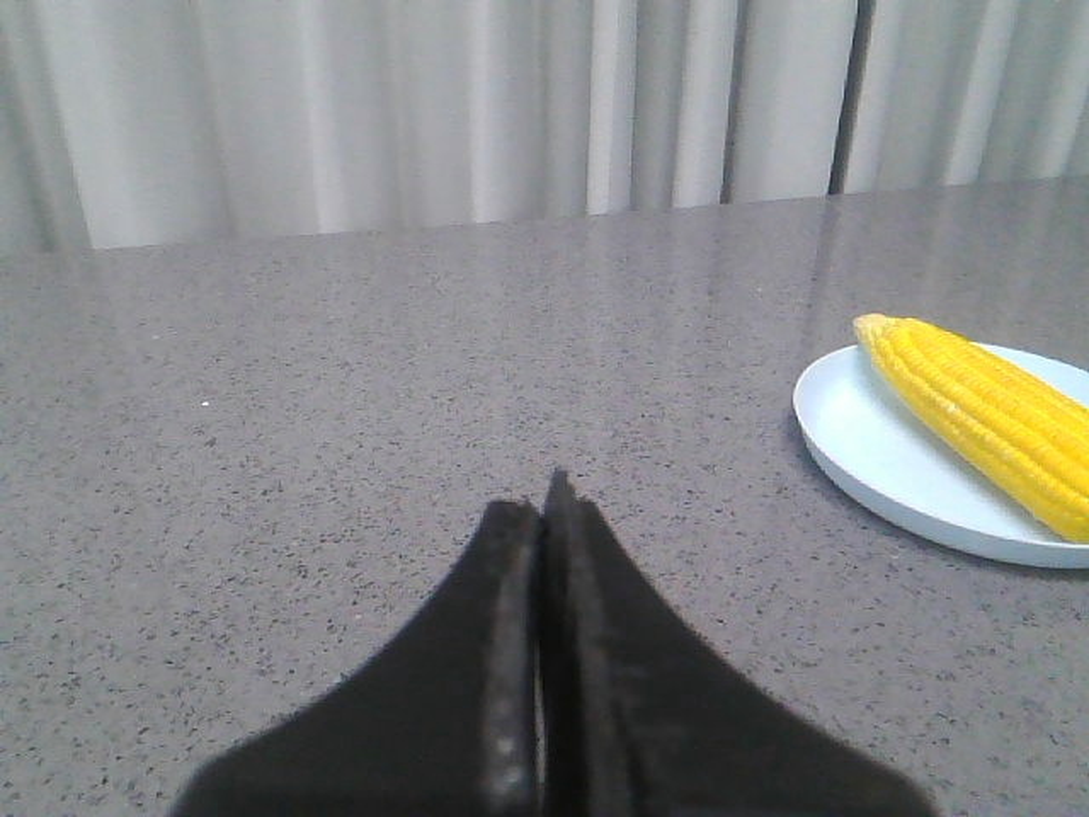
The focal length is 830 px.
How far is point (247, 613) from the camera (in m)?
0.328
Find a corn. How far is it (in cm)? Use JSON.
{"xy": [1018, 429], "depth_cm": 36.9}
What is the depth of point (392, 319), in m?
0.569
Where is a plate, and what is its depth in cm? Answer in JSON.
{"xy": [863, 438], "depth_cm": 43.0}
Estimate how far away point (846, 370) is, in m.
0.473
